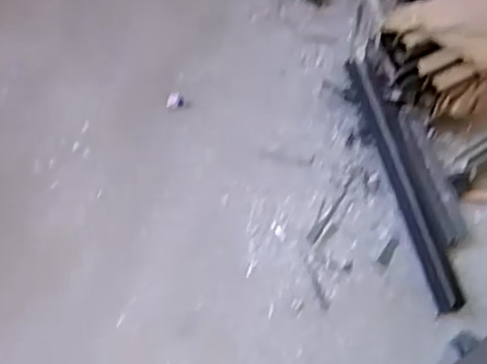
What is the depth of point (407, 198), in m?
0.705
